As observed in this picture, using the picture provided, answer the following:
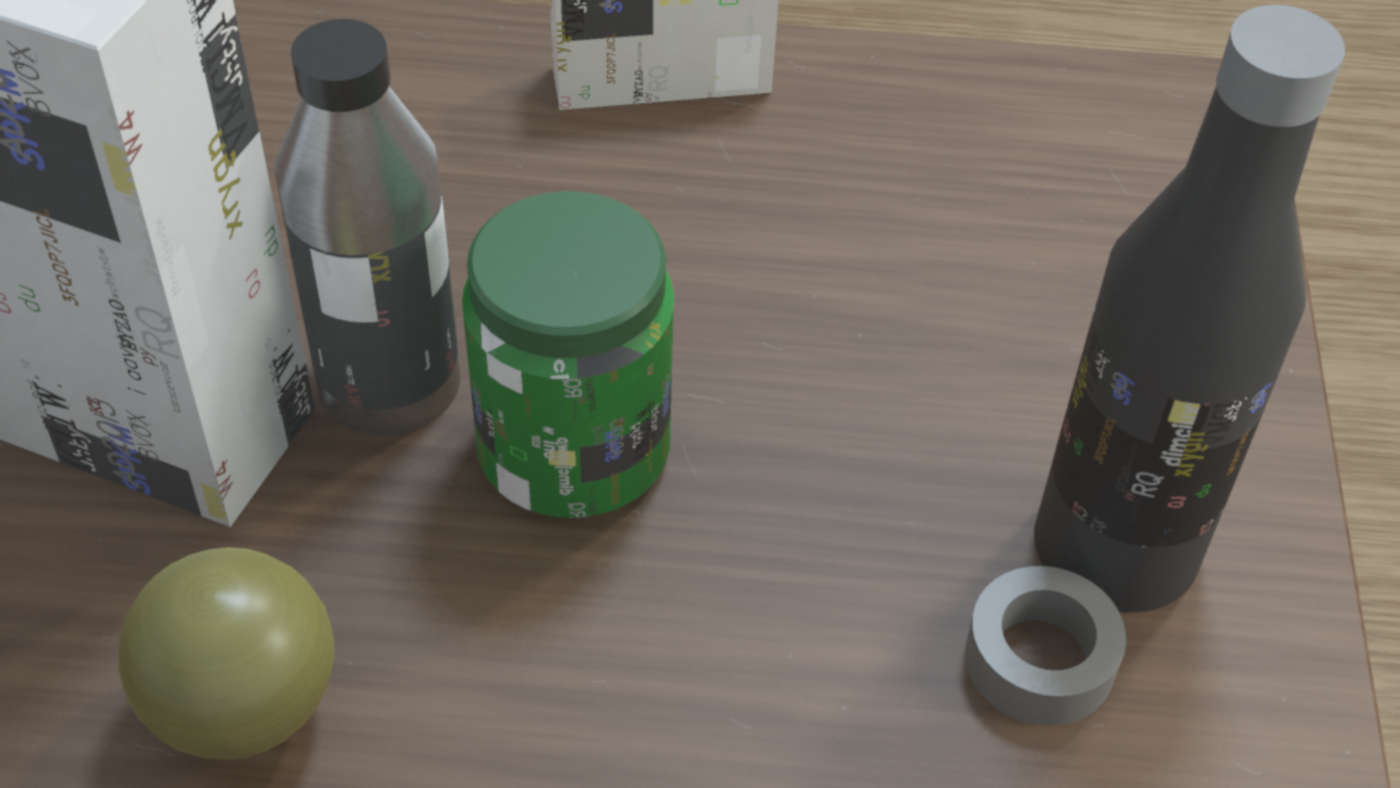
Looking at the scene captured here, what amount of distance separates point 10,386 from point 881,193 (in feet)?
1.16

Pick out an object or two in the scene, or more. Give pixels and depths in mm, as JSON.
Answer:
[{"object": "ball", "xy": [226, 653], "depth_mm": 573}, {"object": "bottle", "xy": [1191, 327], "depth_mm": 556}]

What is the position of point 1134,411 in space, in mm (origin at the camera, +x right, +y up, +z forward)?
(135, -5, 589)

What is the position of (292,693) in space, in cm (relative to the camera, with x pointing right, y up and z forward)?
(-12.6, -9.2, 58.6)

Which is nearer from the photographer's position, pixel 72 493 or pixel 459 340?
pixel 72 493

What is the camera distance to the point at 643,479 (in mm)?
679

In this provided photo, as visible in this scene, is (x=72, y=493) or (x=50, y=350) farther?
(x=72, y=493)

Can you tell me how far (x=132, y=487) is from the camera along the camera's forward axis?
2.245 feet

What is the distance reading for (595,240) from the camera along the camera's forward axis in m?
0.63

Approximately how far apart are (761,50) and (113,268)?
0.33 meters

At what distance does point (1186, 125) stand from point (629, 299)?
32.9 centimetres

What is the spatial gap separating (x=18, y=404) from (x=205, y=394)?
0.09m

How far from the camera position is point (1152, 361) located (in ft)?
1.87

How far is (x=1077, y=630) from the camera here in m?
0.65

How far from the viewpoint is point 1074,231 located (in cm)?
78.4

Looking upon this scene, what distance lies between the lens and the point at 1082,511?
637 mm

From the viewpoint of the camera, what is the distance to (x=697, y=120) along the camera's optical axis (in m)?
0.82
